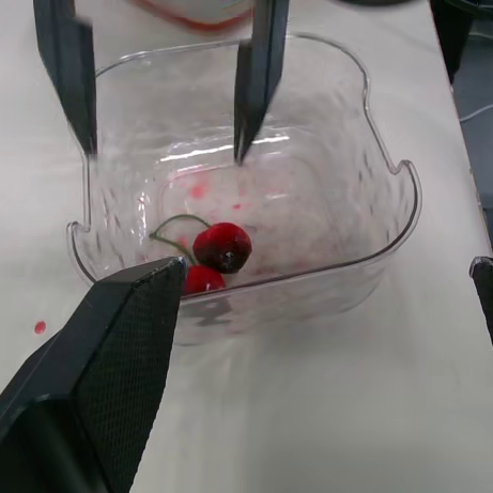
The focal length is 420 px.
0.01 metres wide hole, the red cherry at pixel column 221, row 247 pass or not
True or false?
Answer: False.
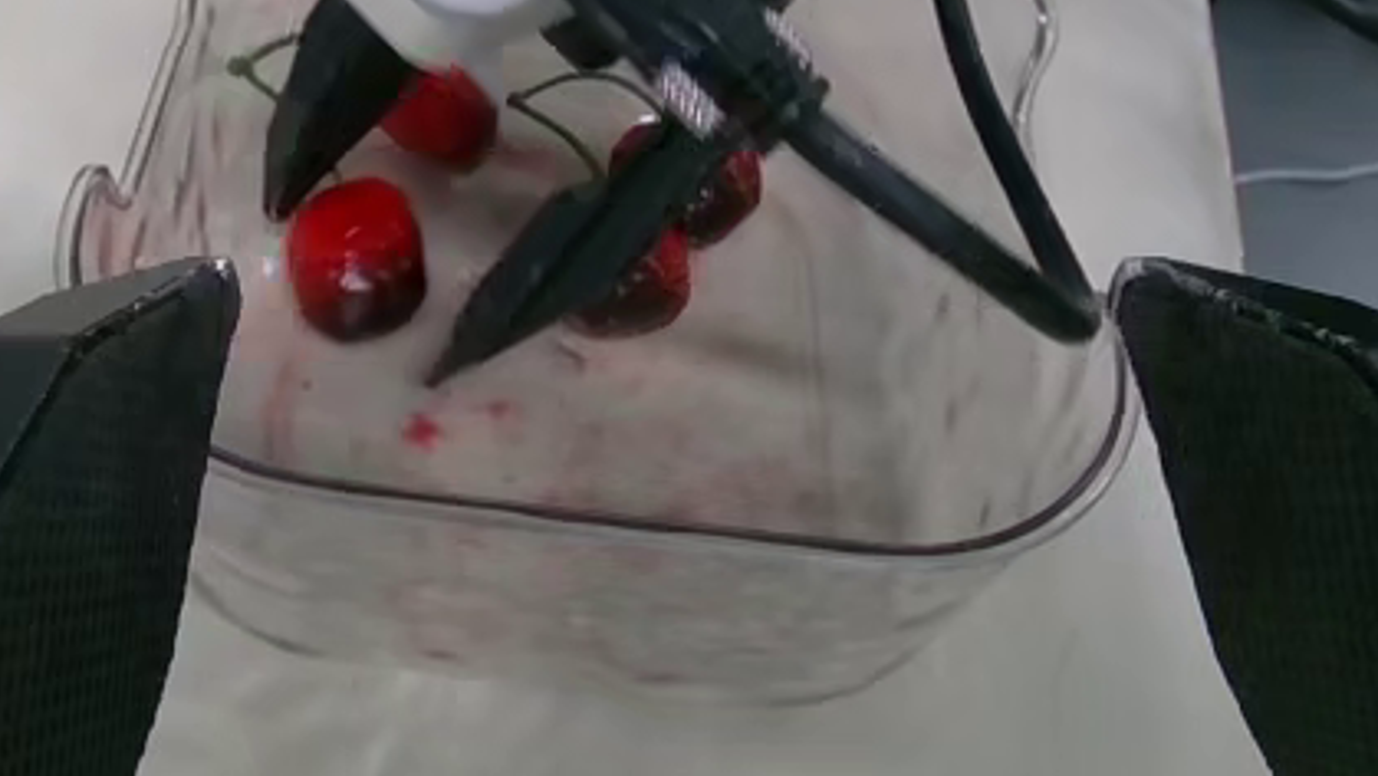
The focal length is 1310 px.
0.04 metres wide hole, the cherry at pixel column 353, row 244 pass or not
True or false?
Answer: True.
